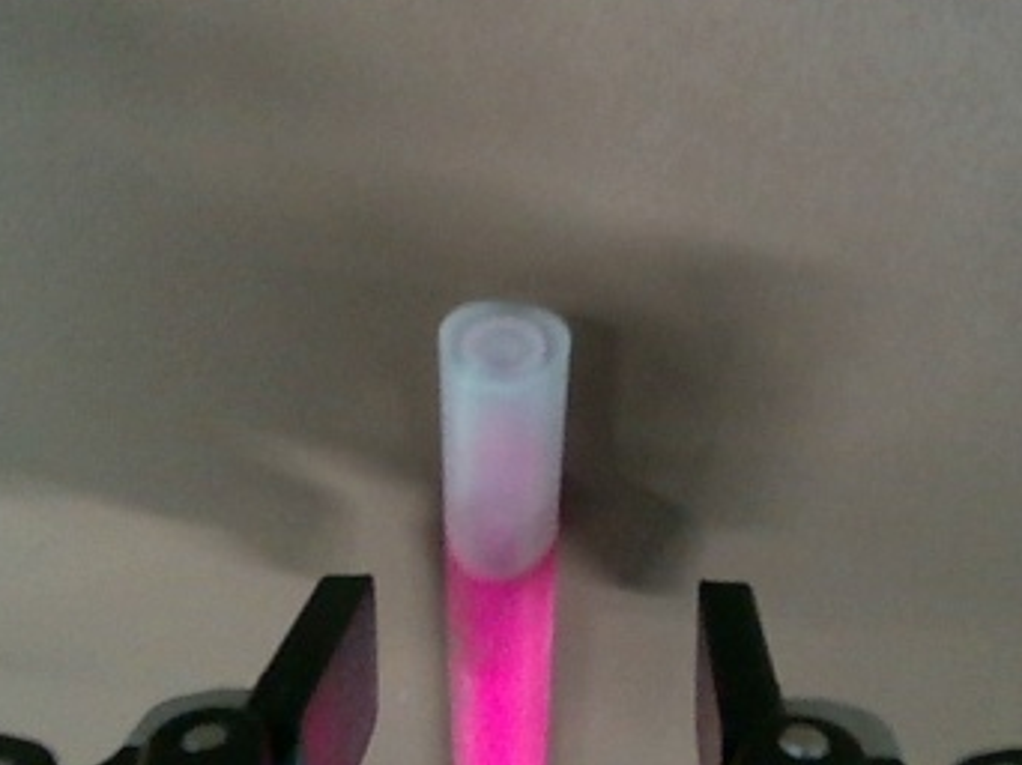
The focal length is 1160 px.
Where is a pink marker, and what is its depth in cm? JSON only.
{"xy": [506, 354], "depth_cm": 13.5}
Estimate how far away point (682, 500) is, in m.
0.16
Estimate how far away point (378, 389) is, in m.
0.15
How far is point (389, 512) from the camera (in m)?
0.17
